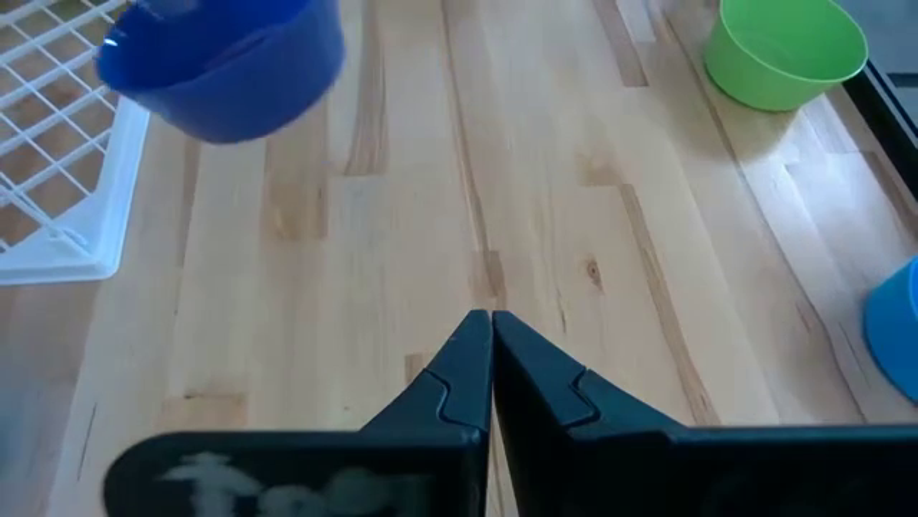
Seen from the wrist camera, the blue bowl at (253, 85) is offset from the fingertips by 0.092 meters to the left.
The remaining forward travel before the fingers are even with the blue bowl at (253, 85) is 0.103 meters.
